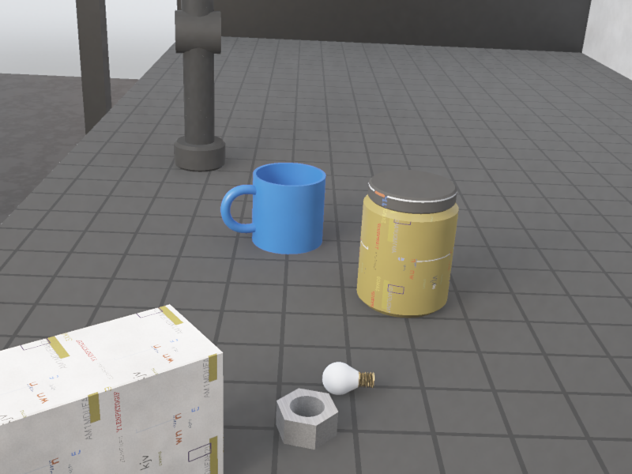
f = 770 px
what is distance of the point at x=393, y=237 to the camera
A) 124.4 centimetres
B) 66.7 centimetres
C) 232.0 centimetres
B) 66.7 centimetres
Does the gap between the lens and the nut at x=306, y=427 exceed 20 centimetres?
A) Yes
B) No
A) Yes
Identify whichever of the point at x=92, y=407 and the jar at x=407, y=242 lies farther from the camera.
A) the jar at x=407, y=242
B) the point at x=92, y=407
A) the jar at x=407, y=242
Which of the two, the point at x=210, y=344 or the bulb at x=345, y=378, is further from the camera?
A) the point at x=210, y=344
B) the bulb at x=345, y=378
B) the bulb at x=345, y=378
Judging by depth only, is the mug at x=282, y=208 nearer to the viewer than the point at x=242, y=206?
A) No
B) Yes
B) Yes
